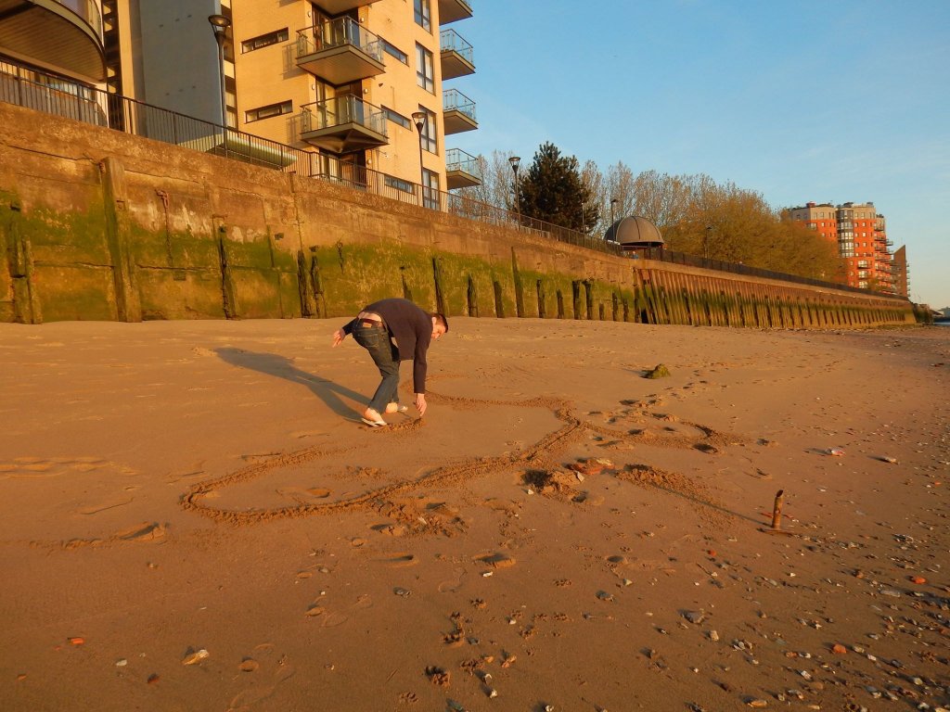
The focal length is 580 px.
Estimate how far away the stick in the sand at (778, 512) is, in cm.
391.6
